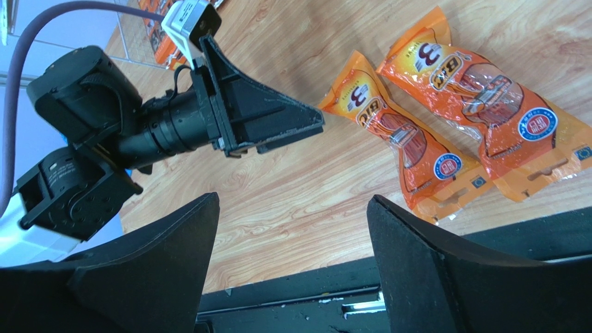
1. Which side of the orange bag at (535, 151) are the jaws on in the picture, left or right?
A: right
B: left
B: left
2. To be at the wooden board at (297, 191), must the orange bag at (535, 151) go farther from the camera or closer to it?
A: farther
B: closer
A: farther
3. To end up at the orange bag at (535, 151), should the wooden board at (297, 191) be nudged left or right?
A: left
B: right
B: right
